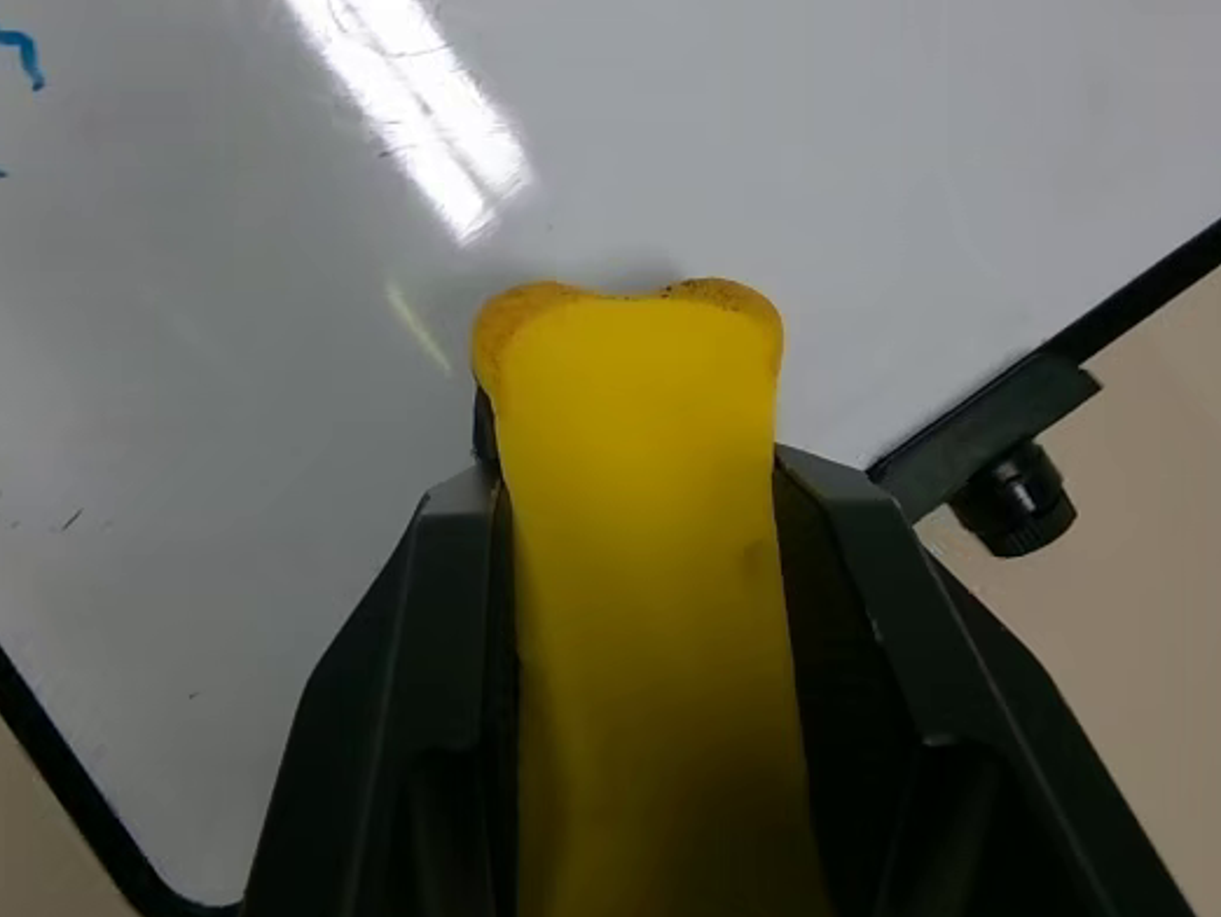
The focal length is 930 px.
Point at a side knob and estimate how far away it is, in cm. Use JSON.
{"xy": [1018, 494], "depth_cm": 11.5}
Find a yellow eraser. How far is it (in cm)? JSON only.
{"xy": [639, 548], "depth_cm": 8.5}
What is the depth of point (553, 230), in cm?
11.4
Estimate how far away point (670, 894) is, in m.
0.076
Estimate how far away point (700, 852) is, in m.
0.077
